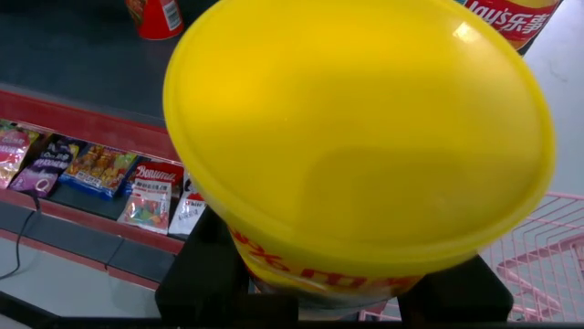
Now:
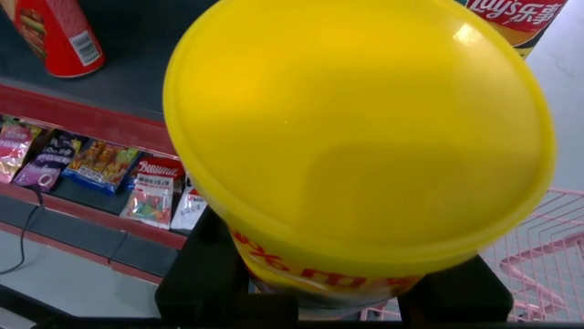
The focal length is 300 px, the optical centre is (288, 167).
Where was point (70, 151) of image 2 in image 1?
[68, 156]
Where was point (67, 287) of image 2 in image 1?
[63, 293]
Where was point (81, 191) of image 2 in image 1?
[78, 196]
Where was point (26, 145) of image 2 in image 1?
[23, 150]
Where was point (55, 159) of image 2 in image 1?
[52, 164]
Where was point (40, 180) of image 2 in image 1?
[37, 185]
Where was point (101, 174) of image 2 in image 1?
[99, 179]
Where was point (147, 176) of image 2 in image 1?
[145, 181]
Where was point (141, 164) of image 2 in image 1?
[139, 168]
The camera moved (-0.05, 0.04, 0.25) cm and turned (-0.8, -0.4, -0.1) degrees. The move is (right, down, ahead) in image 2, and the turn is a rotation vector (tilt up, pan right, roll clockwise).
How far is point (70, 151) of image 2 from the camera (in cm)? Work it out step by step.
Same point in image 1: (68, 156)
Lens distortion: small
Without the rotation = (68, 156) rotated by (0.8, 0.4, 0.1) degrees = (71, 151)
Disparity in x = 71 - 70 = 1 px, too small to triangulate
Estimated depth ~ 79.0 cm
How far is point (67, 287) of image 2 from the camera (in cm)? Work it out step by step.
Same point in image 1: (63, 293)
Lens distortion: small
Without the rotation = (63, 293) rotated by (0.8, 0.4, 0.1) degrees = (67, 287)
Disparity in x = 67 - 67 = 0 px, too small to triangulate
Estimated depth ~ 106.2 cm
